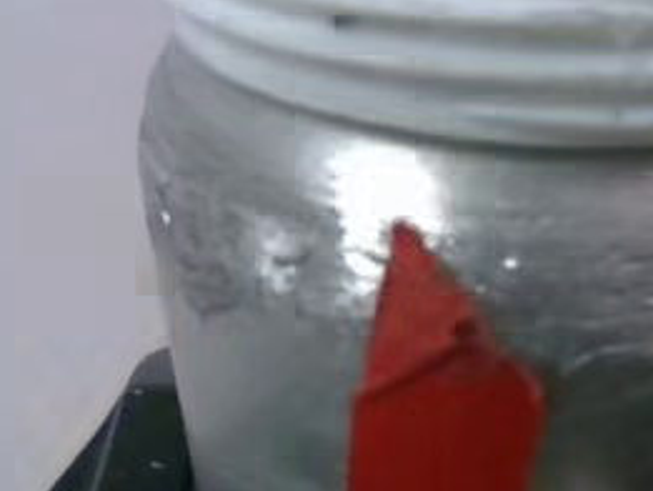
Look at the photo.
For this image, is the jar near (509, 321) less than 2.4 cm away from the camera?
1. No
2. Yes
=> 1
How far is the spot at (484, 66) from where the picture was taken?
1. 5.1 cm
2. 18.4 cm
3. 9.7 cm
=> 1
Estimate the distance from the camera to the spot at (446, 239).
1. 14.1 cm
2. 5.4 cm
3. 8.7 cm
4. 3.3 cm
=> 2
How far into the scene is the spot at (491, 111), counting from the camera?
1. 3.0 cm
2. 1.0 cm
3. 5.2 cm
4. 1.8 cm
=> 3
